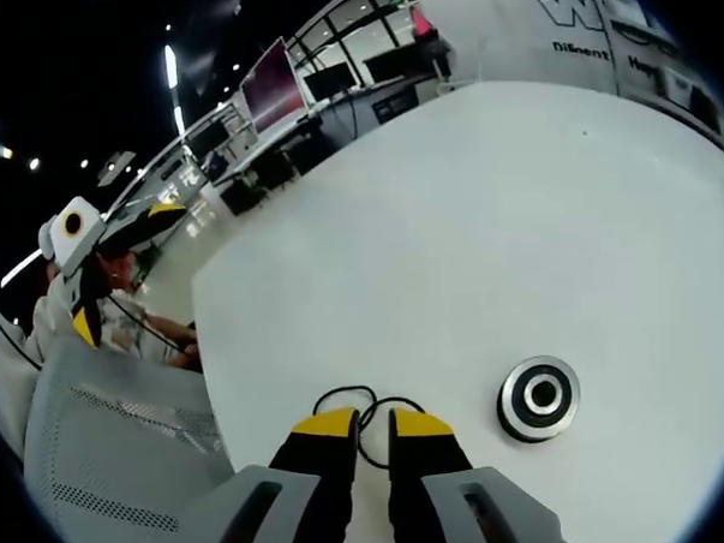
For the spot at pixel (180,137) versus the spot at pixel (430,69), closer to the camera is the spot at pixel (430,69).
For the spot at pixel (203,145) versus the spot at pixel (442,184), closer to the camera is the spot at pixel (442,184).
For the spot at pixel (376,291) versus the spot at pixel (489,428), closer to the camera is the spot at pixel (489,428).
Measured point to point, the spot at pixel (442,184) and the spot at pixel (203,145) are 346.7 centimetres apart.
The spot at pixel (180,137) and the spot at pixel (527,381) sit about 585.9 centimetres from each other.
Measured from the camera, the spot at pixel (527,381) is 9.1 centimetres away.
